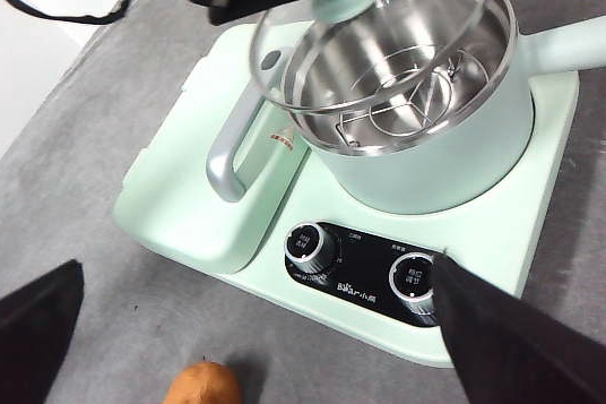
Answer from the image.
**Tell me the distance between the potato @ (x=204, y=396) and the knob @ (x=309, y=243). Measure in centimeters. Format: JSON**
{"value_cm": 13.8}

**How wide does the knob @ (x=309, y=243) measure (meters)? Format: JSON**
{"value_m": 0.038}

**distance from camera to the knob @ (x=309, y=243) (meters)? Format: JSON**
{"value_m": 0.368}

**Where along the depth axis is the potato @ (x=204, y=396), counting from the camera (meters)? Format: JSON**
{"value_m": 0.379}

